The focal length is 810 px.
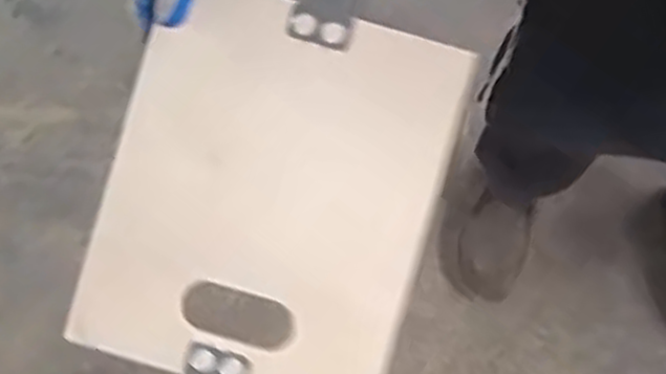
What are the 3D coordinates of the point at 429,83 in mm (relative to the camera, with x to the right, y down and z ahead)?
(75, -81, 623)

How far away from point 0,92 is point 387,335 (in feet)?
3.26

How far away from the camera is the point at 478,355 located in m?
1.26

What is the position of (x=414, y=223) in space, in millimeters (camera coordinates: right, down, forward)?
(64, 28, 633)

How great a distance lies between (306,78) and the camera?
0.62 m

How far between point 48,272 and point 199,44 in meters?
0.78

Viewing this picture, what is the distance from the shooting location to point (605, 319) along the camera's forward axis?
125.4cm

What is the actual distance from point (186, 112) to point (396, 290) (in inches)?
8.33

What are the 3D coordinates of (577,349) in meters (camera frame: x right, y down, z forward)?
(0.371, 0.245, 1.248)

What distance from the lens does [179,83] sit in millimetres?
615

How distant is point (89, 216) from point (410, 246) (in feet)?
2.62

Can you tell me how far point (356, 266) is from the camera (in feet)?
2.07

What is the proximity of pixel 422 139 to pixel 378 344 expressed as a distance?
0.527ft

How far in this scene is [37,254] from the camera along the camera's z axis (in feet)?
4.22

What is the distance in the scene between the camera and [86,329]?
2.115ft

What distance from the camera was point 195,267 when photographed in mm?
632

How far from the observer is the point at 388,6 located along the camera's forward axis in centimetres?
142.4

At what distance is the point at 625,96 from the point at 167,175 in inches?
18.22
